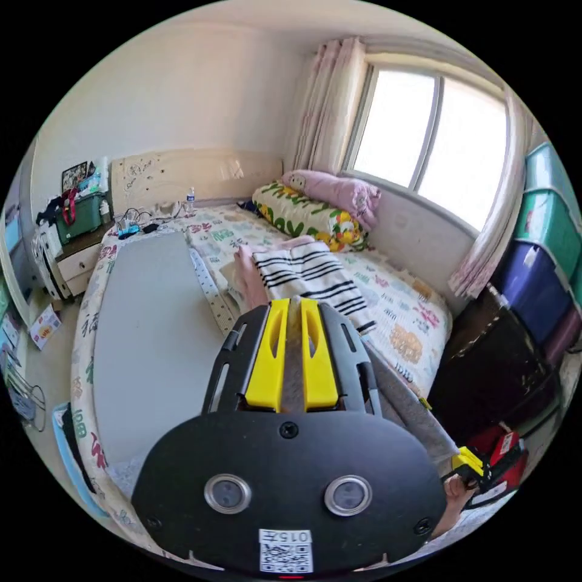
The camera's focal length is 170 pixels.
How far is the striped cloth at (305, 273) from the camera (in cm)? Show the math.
Physical size ≈ 36.3 cm
Edge pixels: (252, 254), (362, 295)
Size in the image = √((362 - 252)² + (295 - 254)²) = 117 px
Distance = focal length · physical size / size in the image = 170 · 36.3 / 117 = 52.7 cm
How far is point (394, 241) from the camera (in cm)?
128.5
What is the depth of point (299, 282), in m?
0.463
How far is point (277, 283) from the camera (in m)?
0.455
